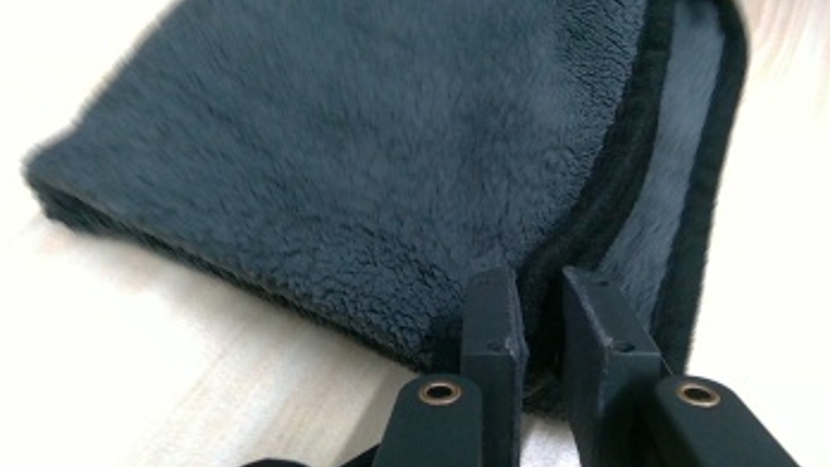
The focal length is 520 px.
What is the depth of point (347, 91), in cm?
14.7
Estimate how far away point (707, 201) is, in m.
0.16
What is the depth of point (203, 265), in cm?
11.2
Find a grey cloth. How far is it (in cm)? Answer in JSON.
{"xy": [363, 144], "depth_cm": 13.7}
